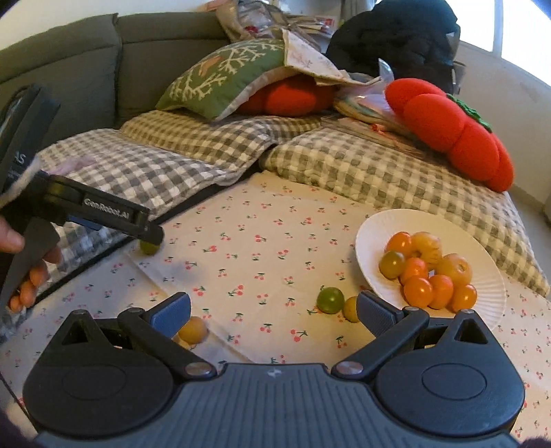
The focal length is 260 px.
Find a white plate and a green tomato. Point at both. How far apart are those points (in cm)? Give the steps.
White plate: pixel (377, 229), depth ≈ 30.9 cm
Green tomato: pixel (330, 301), depth ≈ 24.7 cm
Gap across the image ≈ 10.6 cm
Depth gap = 30.9 - 24.7 = 6.2 cm
Total distance = sqrt(gap across the image^2 + depth gap^2) = sqrt(10.6^2 + 6.2^2) = 12.3 cm
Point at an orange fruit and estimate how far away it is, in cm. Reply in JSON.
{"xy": [443, 285], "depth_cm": 22.3}
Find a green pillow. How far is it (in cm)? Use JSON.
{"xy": [232, 73], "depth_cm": 47.1}
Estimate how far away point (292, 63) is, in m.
0.496
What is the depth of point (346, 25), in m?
0.891
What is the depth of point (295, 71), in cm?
54.9
